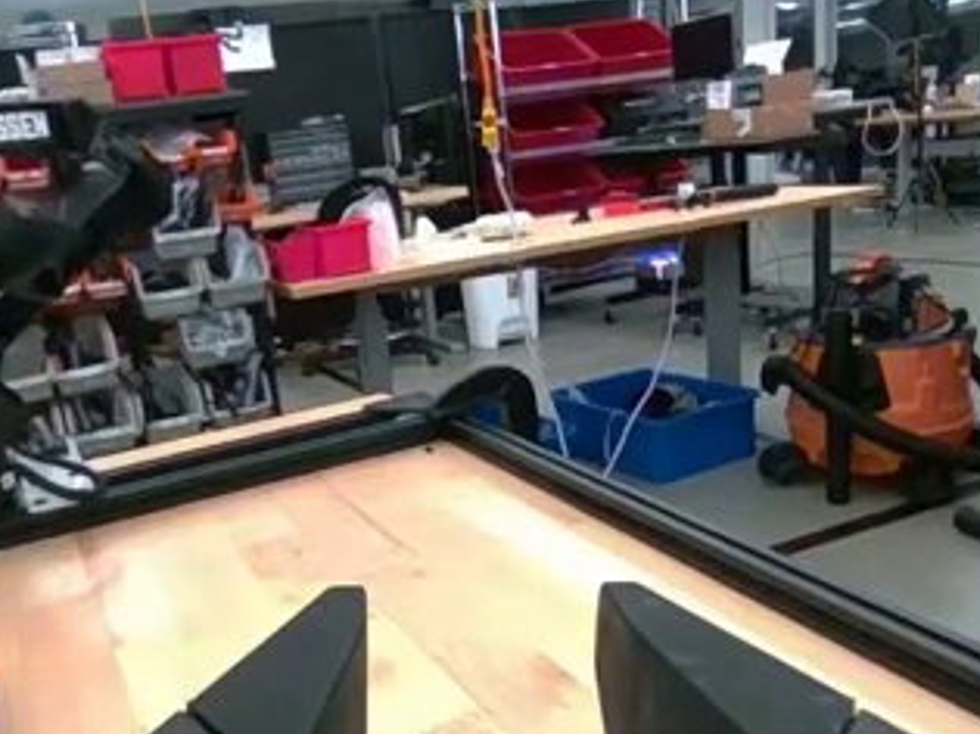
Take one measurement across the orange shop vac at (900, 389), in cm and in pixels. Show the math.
True size ≈ 53.4 cm
Endpoints: (900, 269), (900, 483)
Size in the image = 483 - 269 = 214 px
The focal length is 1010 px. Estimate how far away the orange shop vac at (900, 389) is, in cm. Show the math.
Depth = focal length · true size / size in the image = 1010 · 53.4 / 214 = 252.0 cm
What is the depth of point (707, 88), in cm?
369.1
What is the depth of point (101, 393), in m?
2.346
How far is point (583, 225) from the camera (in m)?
2.808
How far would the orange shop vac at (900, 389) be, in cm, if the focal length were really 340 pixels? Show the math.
Depth = focal length · true size / size in the image = 340 · 53.4 / 214 = 84.8 cm
